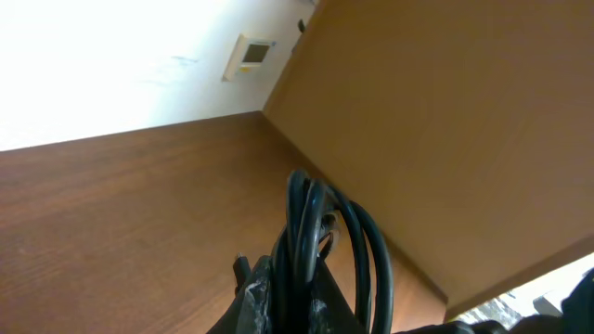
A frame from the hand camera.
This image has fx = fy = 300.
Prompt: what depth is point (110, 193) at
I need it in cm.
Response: 54.7 cm.

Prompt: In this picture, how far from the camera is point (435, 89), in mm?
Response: 735 mm.

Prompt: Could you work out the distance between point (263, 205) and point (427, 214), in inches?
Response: 17.6 in.

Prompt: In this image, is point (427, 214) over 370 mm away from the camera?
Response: Yes.

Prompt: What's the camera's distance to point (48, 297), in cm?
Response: 39.9 cm.

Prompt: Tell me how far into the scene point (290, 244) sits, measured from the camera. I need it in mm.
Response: 85 mm.

